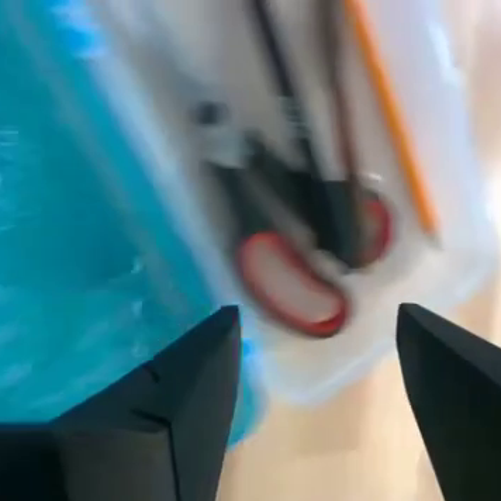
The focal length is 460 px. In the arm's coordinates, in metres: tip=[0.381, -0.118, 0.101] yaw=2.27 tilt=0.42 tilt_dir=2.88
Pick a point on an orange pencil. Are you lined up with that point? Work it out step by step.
Orange pencil: pixel (391, 114)
Where the gripper would land: (232, 267)
Error right in the image ≈ 0.078 m
Error up in the image ≈ 0.071 m
Image right, in the arm's axes = (cos(yaw), sin(yaw)) = (cos(2.27), sin(2.27)) = (-0.644, 0.765)
Image up, in the arm's axes = (-sin(yaw), cos(yaw)) = (-0.765, -0.644)
Move = error right × image right + error up × image up = 0.078 × (-0.644, 0.765) + 0.071 × (-0.765, -0.644) = (-0.105, 0.014) m
New position = tip + move = (0.381, -0.118) + (-0.105, 0.014) = (0.276, -0.104) m
Length of the move = √((-0.105)² + 0.014²) = 0.106 m
Lined up (within 0.02 m)? 0.106 ≥ 0.02, so no
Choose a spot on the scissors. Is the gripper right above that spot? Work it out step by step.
Scissors: pixel (303, 276)
Where the gripper would land: (232, 267)
Error right in the image ≈ 0.035 m
Error up in the image ≈ -0.006 m
Image right, in the arm's axes = (cos(yaw), sin(yaw)) = (cos(2.27), sin(2.27)) = (-0.644, 0.765)
Image up, in the arm's axes = (-sin(yaw), cos(yaw)) = (-0.765, -0.644)
Move = error right × image right + error up × image up = 0.035 × (-0.644, 0.765) + (-0.006) × (-0.765, -0.644) = (-0.018, 0.031) m
New position = tip + move = (0.381, -0.118) + (-0.018, 0.031) = (0.363, -0.087) m
Length of the move = √((-0.018)² + 0.031²) = 0.036 m
Lined up (within 0.02 m)? 0.036 ≥ 0.02, so no
